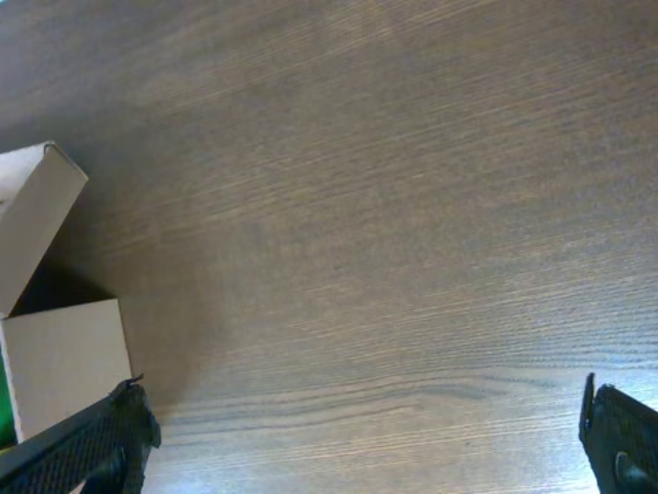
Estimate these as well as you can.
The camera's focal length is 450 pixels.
The box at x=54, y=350 — how far ahead of the fingertips along the approach axis (millimeters)?
Answer:
182
How far should the hand move laterally to line up with the box (millimeters)?
Answer:
228 left
